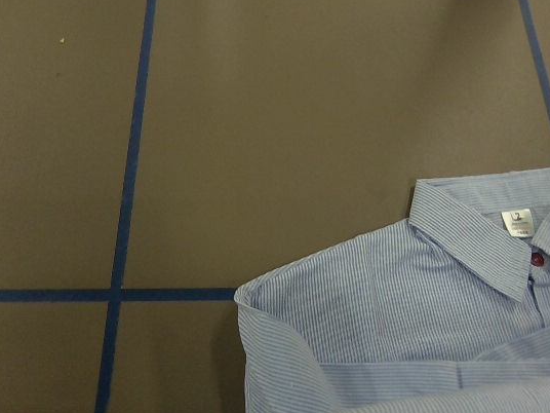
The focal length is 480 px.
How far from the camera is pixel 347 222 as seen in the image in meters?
0.409

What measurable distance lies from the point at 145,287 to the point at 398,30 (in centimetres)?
35.1

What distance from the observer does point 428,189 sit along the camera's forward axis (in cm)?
41.2

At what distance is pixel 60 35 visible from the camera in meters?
0.484

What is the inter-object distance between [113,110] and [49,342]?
0.210 metres

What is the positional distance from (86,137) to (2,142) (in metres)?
0.074

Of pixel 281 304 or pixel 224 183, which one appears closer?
pixel 281 304

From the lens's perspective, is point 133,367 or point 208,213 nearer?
point 133,367

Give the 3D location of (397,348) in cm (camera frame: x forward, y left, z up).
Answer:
(36.0, -9.3, -10.8)

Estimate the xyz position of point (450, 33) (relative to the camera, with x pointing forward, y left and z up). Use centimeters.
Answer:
(48.5, -18.1, 17.8)

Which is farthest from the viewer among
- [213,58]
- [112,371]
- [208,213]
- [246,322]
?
[213,58]

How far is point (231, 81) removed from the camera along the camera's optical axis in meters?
0.460

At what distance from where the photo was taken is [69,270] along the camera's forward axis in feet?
1.284

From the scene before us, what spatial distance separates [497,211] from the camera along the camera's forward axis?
0.409 meters

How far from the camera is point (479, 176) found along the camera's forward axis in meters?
0.422

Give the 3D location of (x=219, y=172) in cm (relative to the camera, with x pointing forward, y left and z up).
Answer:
(42.5, 4.9, 3.0)

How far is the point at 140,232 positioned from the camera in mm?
404

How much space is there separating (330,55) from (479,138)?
0.537ft

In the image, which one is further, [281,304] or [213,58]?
[213,58]

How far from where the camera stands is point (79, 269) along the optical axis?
392mm

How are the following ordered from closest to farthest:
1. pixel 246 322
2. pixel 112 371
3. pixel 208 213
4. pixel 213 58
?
pixel 246 322
pixel 112 371
pixel 208 213
pixel 213 58

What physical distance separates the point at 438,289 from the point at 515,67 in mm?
250

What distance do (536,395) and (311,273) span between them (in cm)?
17.2
